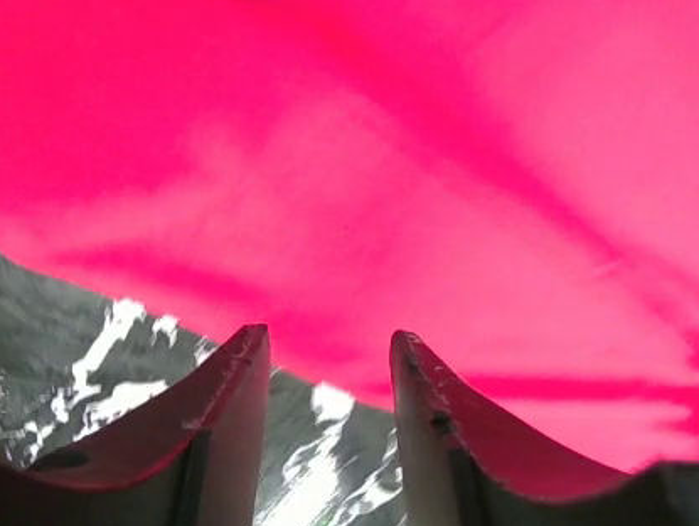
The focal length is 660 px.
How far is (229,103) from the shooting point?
19.0 cm

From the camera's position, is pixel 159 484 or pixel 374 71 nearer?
pixel 159 484

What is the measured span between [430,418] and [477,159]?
15.3 centimetres

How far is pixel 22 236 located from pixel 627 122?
213 millimetres

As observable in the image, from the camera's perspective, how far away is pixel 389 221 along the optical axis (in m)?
0.23

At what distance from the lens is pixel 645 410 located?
14.16 inches

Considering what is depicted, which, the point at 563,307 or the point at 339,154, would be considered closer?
the point at 339,154

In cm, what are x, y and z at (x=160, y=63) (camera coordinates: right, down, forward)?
(-5.2, -5.5, 17.8)

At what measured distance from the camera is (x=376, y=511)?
338 mm

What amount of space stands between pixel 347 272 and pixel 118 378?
0.09 meters

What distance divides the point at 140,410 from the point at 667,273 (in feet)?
0.92

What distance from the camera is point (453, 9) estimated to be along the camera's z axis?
0.652ft

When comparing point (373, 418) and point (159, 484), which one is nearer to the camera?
point (159, 484)

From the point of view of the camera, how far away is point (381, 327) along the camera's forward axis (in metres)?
0.26

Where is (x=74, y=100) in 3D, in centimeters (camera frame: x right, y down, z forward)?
(-7.4, -4.4, 17.4)

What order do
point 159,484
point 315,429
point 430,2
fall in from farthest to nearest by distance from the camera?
point 315,429, point 430,2, point 159,484

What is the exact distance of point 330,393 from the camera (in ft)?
0.91

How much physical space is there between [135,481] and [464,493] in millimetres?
35

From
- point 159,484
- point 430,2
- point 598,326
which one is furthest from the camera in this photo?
point 598,326

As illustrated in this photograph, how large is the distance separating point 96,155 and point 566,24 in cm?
15.2

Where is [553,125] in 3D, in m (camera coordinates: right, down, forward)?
(0.073, -0.049, 0.235)

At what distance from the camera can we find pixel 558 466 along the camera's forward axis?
7.6cm

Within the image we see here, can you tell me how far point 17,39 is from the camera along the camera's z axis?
162mm
